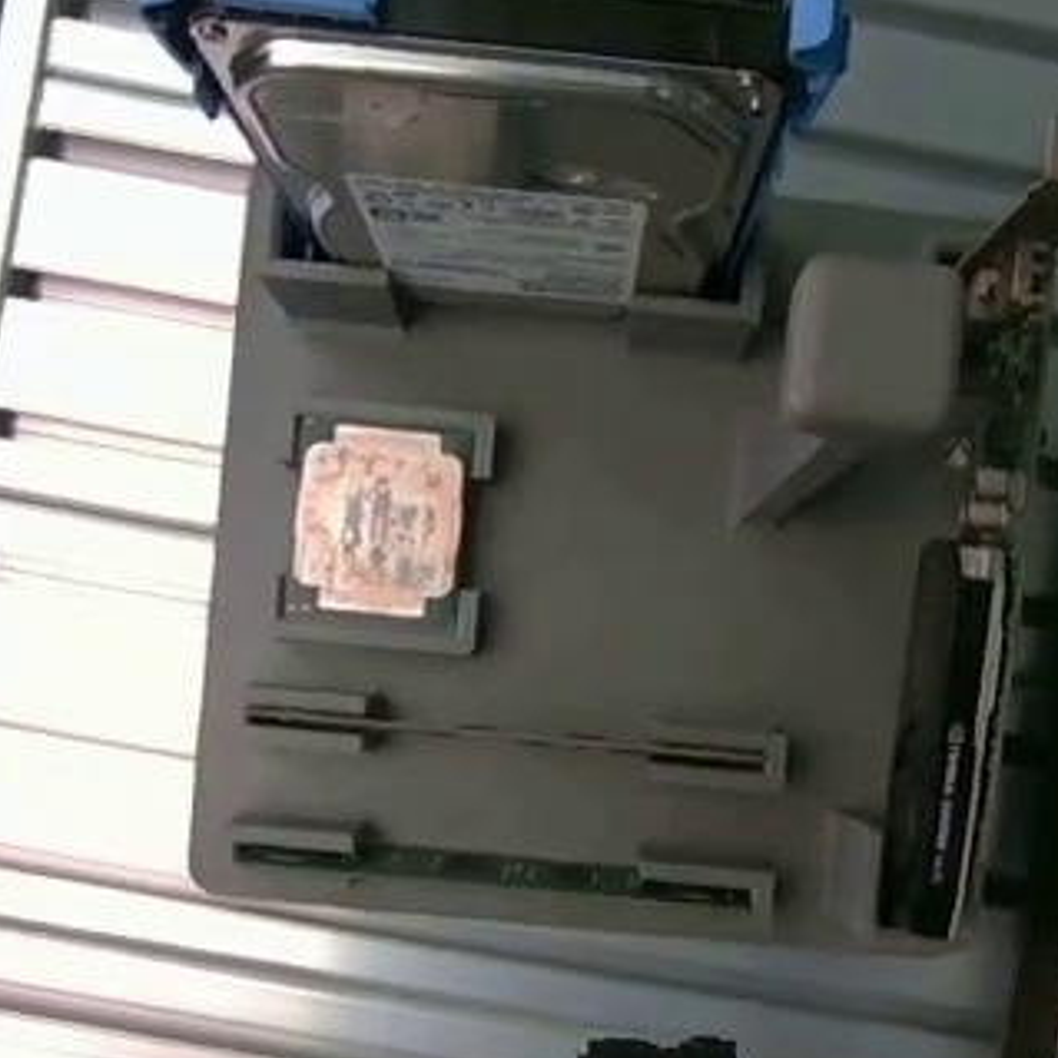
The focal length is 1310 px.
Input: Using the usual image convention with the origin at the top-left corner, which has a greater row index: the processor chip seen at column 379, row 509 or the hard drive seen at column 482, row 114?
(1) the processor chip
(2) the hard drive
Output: 1
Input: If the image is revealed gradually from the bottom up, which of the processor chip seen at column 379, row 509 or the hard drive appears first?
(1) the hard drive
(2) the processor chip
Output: 2
